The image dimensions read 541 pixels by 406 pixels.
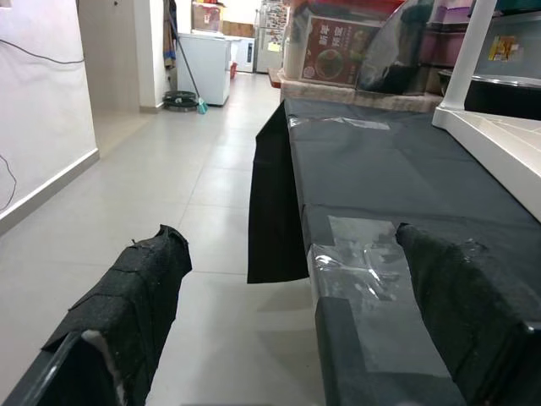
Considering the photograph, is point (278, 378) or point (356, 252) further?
point (278, 378)

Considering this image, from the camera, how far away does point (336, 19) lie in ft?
3.45

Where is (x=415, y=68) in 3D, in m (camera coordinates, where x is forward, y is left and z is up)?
(1.164, -0.465, 0.452)

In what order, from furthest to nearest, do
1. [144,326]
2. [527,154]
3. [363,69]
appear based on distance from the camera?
[363,69], [527,154], [144,326]

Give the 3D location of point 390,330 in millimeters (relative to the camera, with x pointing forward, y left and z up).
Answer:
(185, -61, -66)

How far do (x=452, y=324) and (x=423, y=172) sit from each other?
37.4cm

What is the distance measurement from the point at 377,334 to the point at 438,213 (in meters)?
0.18

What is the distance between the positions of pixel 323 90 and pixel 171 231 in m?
1.10

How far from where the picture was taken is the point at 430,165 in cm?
44.9

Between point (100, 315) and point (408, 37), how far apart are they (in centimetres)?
126.2

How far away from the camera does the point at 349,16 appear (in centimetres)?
104.9

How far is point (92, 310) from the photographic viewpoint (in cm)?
6.4

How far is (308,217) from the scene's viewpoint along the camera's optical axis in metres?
0.29

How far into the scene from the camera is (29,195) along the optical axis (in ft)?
4.86

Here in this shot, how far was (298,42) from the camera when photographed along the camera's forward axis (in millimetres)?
1101

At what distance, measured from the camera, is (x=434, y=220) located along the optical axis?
1.021 feet

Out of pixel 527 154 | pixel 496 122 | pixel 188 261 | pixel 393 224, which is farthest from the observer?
pixel 496 122

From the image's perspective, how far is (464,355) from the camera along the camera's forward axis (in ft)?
0.24

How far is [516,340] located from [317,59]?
115.2cm

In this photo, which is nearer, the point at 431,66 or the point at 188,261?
the point at 188,261

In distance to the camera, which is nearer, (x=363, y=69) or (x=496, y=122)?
(x=496, y=122)

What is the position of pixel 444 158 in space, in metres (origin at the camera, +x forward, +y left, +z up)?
(0.483, -0.232, 0.064)
